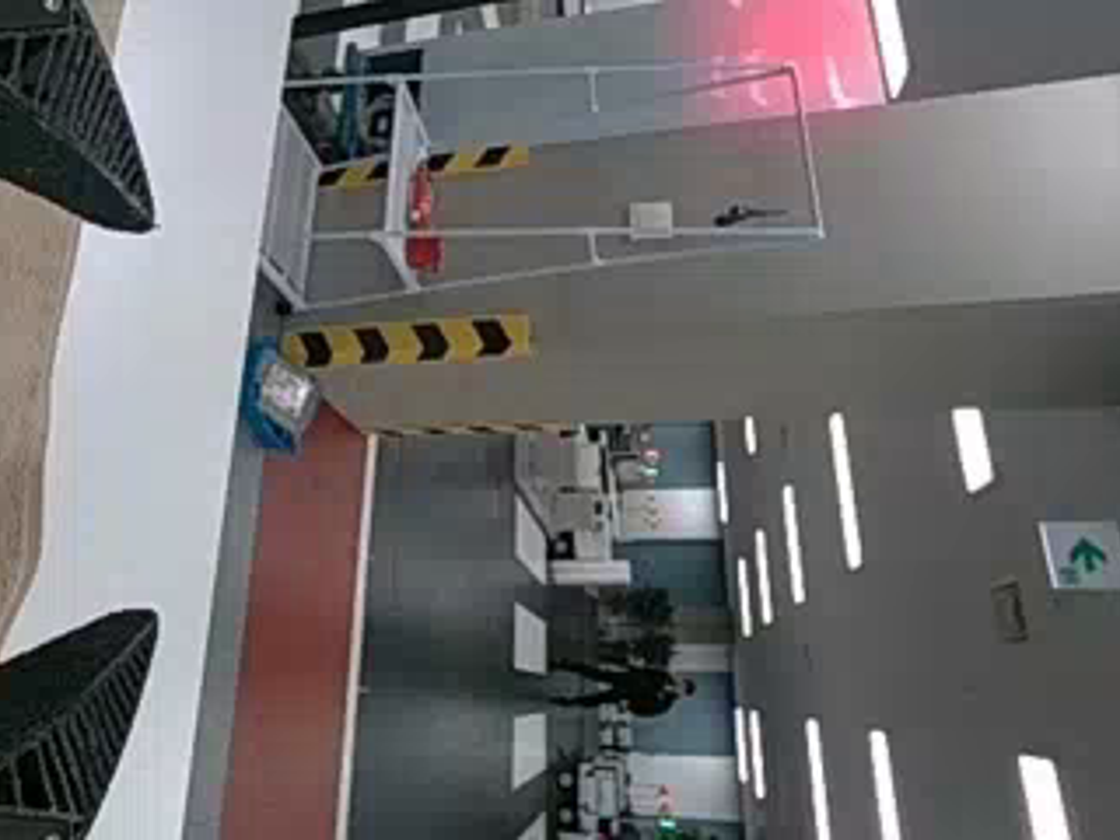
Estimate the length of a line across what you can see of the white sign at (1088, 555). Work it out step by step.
Actual span ≈ 21.8 cm
Endpoints: (1088, 523), (1088, 589)
Span in the image = 589 - 523 = 66 px
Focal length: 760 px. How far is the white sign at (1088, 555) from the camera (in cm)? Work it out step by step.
Distance = focal length · actual span / span in the image = 760 · 21.8 / 66 = 251.0 cm
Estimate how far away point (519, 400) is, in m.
2.667
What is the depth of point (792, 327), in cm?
208.7
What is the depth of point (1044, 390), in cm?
239.3
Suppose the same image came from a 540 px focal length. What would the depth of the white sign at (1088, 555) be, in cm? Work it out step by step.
Distance = focal length · actual span / span in the image = 540 · 21.8 / 66 = 178.4 cm
